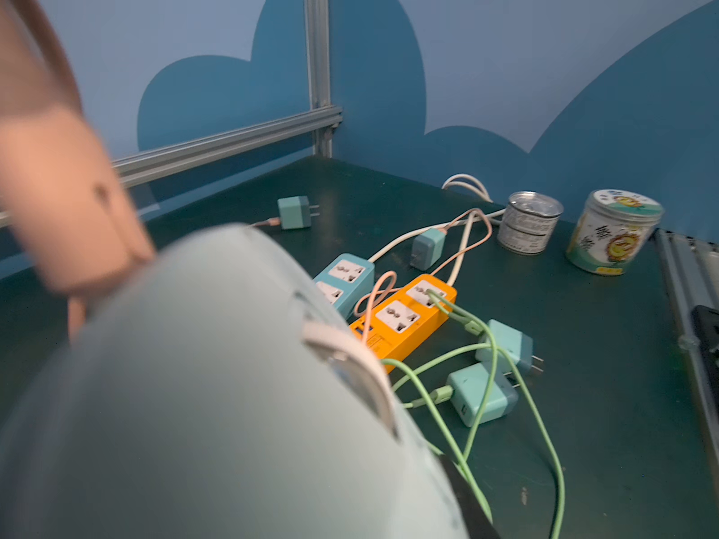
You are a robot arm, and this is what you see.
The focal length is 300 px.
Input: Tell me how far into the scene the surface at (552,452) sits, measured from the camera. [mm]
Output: 220
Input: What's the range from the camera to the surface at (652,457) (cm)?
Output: 22.7
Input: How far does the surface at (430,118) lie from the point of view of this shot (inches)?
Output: 24.1
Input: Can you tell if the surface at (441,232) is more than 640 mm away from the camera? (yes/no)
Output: No
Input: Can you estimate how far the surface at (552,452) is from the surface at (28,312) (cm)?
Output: 50.6
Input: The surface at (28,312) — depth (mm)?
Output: 316
